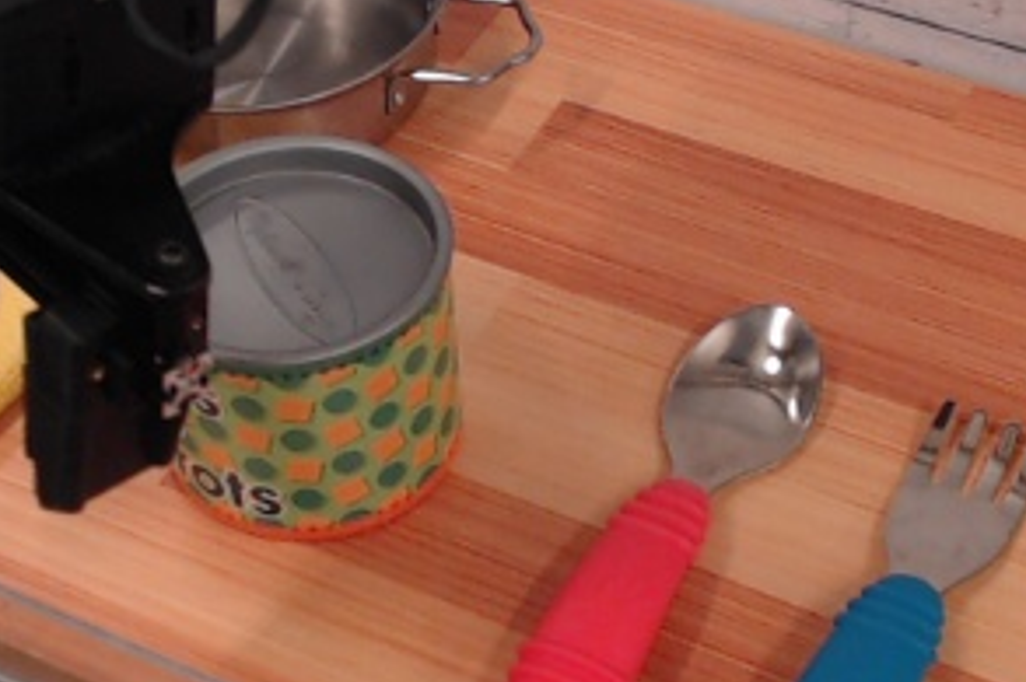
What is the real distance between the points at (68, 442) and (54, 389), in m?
0.011
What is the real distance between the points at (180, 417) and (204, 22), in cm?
7.0
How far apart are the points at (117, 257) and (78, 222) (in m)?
0.011
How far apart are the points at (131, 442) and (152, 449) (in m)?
0.007
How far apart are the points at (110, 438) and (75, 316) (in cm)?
3.7
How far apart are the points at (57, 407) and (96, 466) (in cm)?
2.6
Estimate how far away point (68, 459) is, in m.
0.363
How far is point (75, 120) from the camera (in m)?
0.351
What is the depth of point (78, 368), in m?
0.346
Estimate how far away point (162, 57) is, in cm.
35.8
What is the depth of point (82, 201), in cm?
34.7
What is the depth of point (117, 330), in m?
0.347
